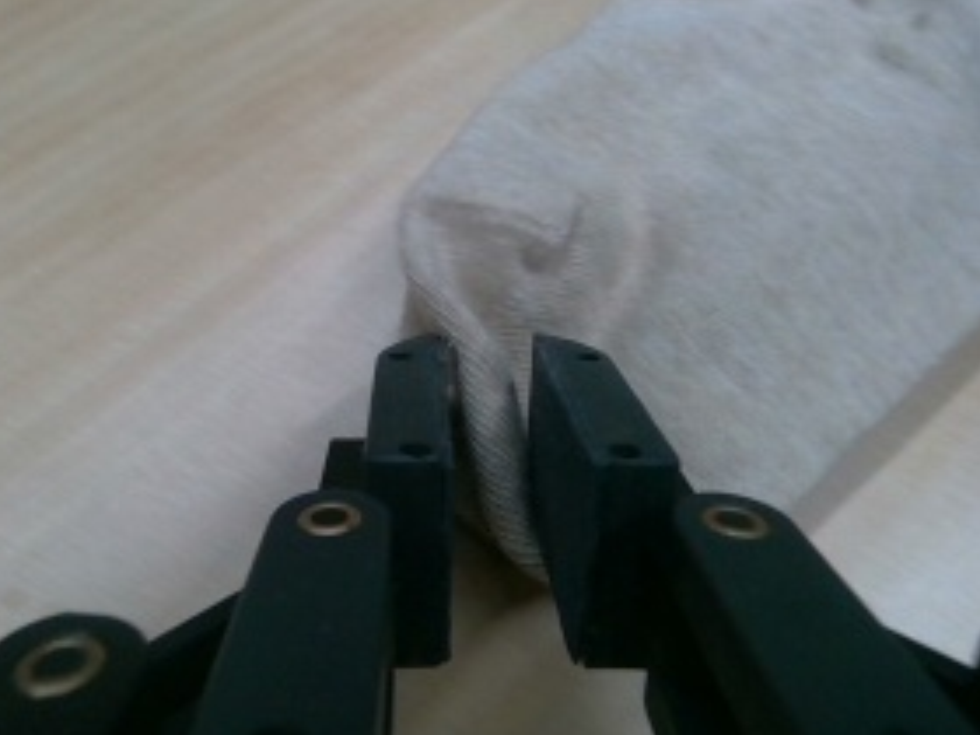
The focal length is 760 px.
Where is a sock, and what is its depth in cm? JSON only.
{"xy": [796, 201], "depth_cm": 12.1}
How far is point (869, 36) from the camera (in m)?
0.147
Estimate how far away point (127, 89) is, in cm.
15.1
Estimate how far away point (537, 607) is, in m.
0.107
